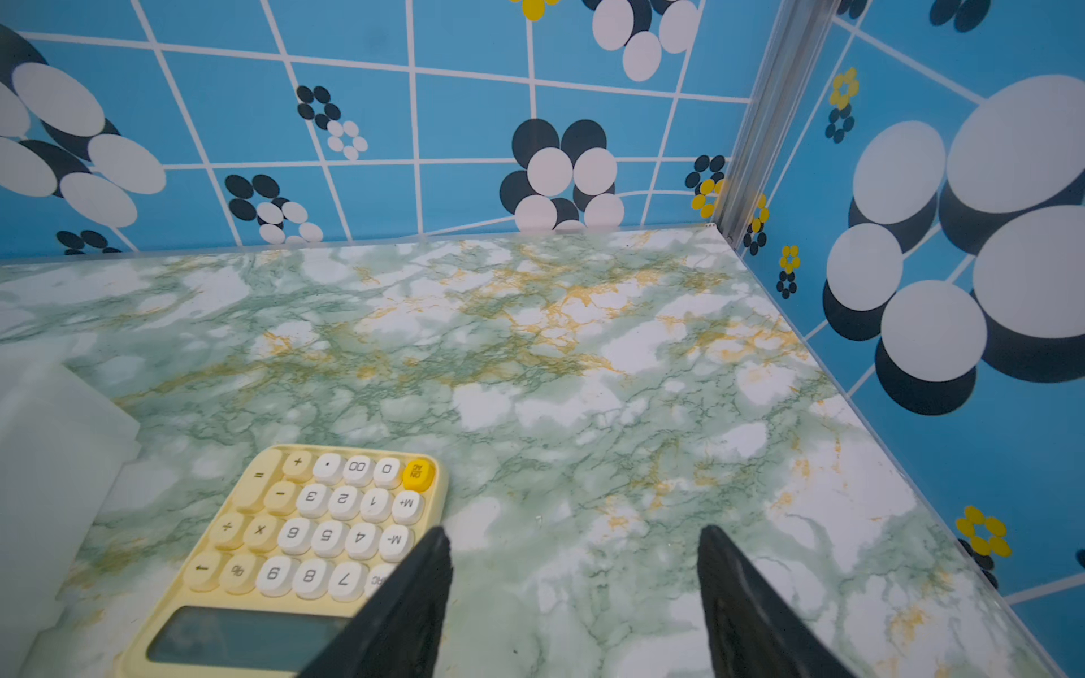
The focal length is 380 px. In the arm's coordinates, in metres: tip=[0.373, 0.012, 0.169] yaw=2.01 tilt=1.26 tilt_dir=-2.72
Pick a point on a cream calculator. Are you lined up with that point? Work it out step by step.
Cream calculator: at (325, 514)
Spot straight below the gripper: (541, 652)
Offset right in the picture ≈ -0.129 m
Offset up in the picture ≈ 0.057 m
Picture right, in the arm's axes = (cos(yaw), sin(yaw)) = (cos(2.01), sin(2.01)) = (-0.425, 0.905)
Picture up, in the arm's axes = (-sin(yaw), cos(yaw)) = (-0.905, -0.425)
Move = offset right × picture right + offset up × picture up = -0.129 × (-0.425, 0.905) + 0.057 × (-0.905, -0.425) = (0.003, -0.141) m
Target = tip + move = (0.373, 0.012) + (0.003, -0.141) = (0.376, -0.129) m
Length of the move = √(0.003² + (-0.141)²) = 0.141 m
Lined up (within 0.02 m)? 0.141 ≥ 0.02, so no
